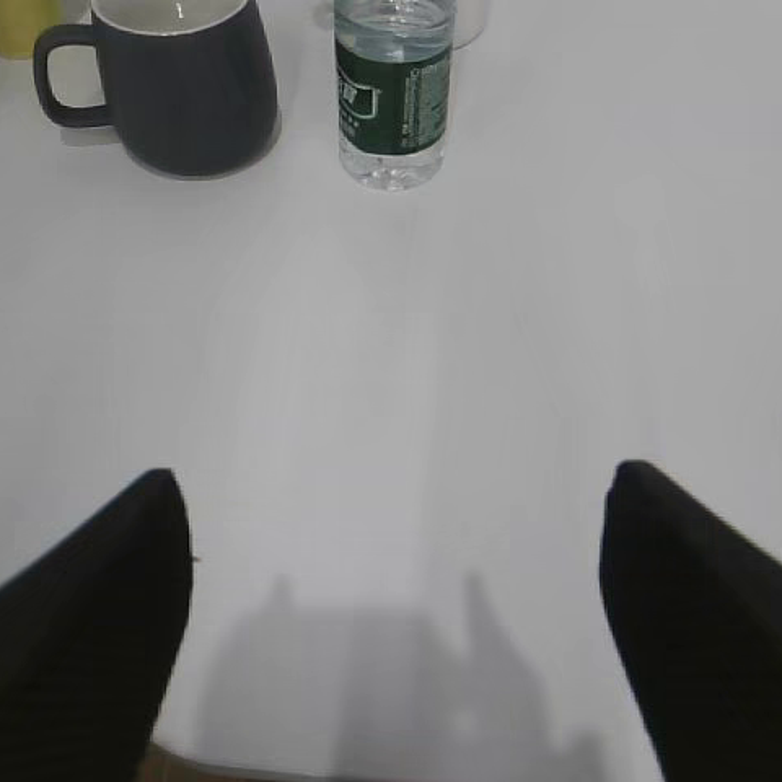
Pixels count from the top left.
the dark blue-grey mug seen at <186, 69> distance to camera ... 37 centimeters
sideways offset of the dark blue-grey mug seen at <186, 69> from fingertips ... Left 9 centimeters
Up/down (gripper camera) from the gripper's centerline to the dark blue-grey mug seen at <186, 69> ... Up
